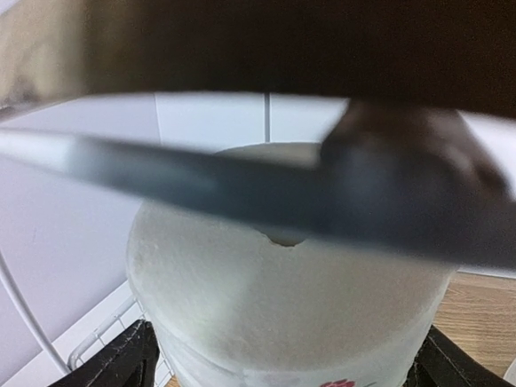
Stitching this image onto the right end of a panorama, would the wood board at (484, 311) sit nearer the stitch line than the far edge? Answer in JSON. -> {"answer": "no"}
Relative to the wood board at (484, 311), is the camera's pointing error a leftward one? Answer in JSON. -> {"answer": "yes"}
